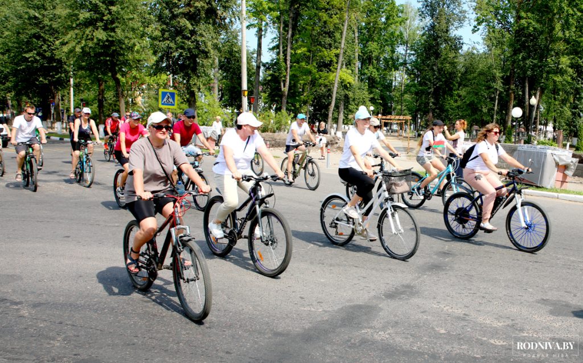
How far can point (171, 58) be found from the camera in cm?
2988

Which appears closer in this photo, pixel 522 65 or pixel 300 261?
pixel 300 261

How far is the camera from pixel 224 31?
31.5m

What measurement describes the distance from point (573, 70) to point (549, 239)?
42.3m

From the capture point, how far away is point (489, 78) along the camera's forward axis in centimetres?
5900

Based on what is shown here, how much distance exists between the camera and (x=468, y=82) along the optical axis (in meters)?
63.6

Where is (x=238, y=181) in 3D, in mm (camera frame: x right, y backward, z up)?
(-694, -6547, 0)

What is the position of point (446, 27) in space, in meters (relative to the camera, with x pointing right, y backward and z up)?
(19.68, -63.28, 19.64)

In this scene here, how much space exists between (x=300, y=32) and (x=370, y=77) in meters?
25.5

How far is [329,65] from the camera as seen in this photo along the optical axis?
50.2 m

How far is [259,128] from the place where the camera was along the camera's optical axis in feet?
99.7

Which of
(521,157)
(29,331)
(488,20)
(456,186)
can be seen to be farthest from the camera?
(488,20)

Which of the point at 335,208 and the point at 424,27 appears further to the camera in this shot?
the point at 424,27

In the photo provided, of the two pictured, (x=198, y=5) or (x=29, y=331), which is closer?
(x=29, y=331)

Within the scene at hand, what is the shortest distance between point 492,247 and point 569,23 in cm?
3437

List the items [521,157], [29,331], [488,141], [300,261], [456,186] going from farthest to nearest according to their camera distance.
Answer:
[521,157], [456,186], [488,141], [300,261], [29,331]

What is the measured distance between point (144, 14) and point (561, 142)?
3228 cm

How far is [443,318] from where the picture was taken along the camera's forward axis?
15.5 feet

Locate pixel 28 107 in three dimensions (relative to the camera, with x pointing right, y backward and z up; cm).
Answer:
(-615, -1164, 173)

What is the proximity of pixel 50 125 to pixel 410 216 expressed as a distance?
169 feet

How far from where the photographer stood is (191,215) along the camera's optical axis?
9.57 m

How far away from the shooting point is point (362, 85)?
191 ft

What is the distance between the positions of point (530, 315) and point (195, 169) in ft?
20.9
